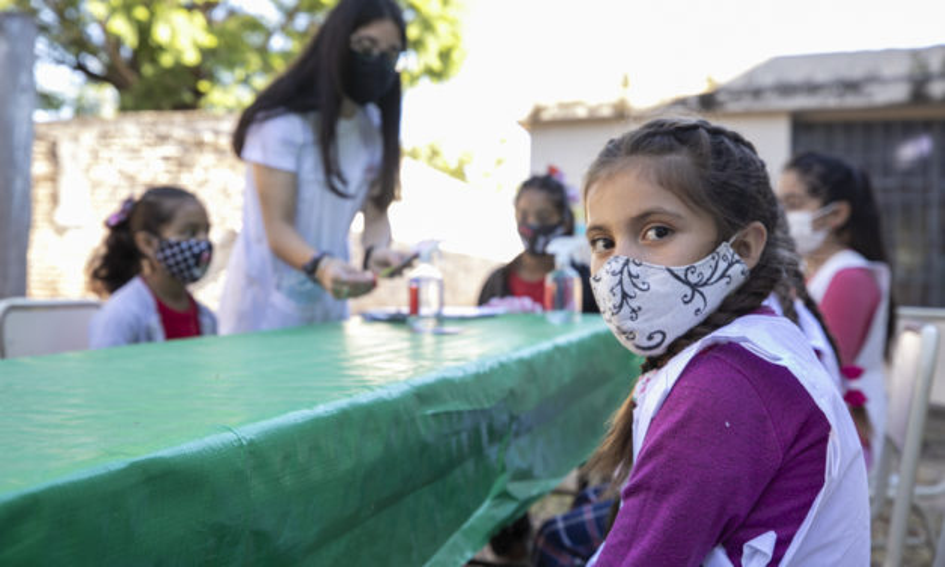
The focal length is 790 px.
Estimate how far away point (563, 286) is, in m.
2.498
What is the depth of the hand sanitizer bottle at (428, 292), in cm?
213.1
